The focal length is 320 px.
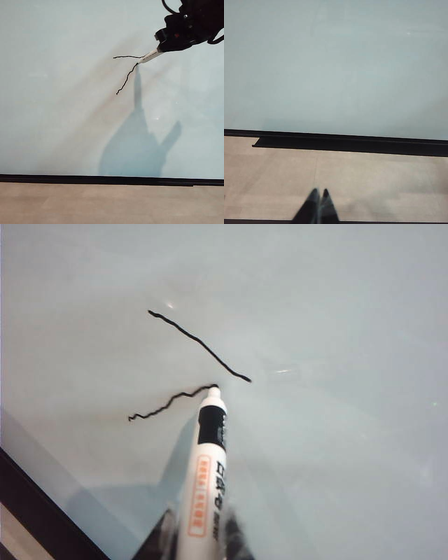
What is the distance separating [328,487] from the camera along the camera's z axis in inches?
6.82

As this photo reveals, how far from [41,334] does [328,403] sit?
0.756 feet

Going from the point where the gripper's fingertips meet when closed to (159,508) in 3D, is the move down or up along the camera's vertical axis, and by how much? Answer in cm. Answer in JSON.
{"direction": "down", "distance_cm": 5.8}

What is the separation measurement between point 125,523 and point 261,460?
176 mm

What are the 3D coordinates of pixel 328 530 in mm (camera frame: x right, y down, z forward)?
(57, 79, 182)

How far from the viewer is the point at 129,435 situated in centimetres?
24.6

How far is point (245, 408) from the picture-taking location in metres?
0.182

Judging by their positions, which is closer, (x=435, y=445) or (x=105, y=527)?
(x=435, y=445)

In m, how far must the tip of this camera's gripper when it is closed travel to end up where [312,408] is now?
0.089

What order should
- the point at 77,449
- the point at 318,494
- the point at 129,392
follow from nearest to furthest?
the point at 318,494 < the point at 129,392 < the point at 77,449

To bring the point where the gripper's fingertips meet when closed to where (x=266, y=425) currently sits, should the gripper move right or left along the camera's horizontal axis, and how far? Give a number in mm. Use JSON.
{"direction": "right", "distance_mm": 31}

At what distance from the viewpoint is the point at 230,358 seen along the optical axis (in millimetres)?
176

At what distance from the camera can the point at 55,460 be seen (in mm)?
322

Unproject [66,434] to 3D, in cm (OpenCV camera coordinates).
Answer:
(-14.8, 4.0, 29.3)

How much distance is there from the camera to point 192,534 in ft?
0.275

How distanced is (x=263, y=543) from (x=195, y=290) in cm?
16.7

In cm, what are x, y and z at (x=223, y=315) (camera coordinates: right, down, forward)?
(-0.2, -4.0, 17.0)

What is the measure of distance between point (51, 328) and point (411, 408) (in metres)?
0.250

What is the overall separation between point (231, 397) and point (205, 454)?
71 millimetres

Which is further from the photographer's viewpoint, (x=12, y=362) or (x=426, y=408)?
(x=12, y=362)

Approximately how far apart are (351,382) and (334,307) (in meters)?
0.036

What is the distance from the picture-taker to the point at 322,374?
0.509 ft

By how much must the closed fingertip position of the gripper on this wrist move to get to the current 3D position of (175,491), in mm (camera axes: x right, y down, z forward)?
(-31, 39, 146)

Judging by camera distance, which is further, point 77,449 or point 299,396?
point 77,449

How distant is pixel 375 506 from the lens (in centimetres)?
16.3

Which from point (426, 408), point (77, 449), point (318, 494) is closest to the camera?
point (426, 408)

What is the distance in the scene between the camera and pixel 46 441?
31.8cm
